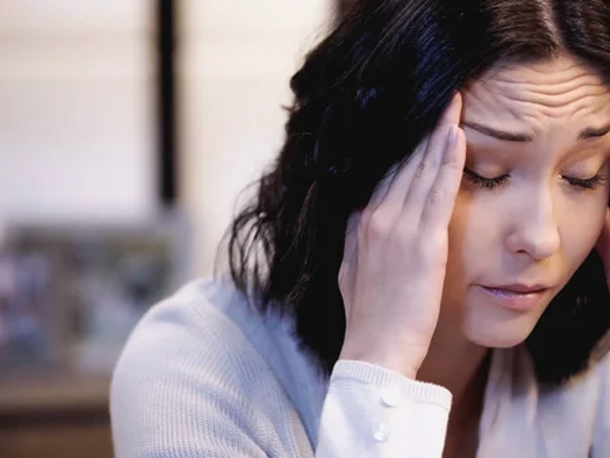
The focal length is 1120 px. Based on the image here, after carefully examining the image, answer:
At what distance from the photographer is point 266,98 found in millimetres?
2890

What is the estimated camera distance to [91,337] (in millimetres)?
2717

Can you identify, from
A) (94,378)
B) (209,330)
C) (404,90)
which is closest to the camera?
(404,90)

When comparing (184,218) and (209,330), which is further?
(184,218)

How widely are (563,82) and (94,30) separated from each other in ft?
6.45

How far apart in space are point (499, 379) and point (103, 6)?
1812 mm

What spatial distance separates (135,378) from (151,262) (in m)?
1.50

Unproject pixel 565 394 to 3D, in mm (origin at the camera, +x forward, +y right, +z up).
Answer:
(1404, 329, -209)

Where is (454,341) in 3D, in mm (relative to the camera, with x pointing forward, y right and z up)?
(1311, 176, -133)

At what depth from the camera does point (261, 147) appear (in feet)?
9.53

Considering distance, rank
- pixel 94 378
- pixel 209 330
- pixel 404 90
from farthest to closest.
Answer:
pixel 94 378, pixel 209 330, pixel 404 90

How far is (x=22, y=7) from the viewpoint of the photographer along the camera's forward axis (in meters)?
2.85

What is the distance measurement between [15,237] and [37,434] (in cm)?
50

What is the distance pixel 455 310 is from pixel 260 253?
309 millimetres

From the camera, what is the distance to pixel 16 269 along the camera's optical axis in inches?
104

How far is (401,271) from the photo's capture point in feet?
3.74

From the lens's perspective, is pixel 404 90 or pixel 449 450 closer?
pixel 404 90

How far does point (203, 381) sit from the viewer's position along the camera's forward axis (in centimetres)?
124

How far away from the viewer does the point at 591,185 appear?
117 cm

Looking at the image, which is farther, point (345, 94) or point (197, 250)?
point (197, 250)

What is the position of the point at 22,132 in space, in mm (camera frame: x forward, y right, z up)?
(2853, -713, 243)

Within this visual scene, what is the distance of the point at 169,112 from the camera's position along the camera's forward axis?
285cm

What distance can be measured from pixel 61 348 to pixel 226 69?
0.82 metres
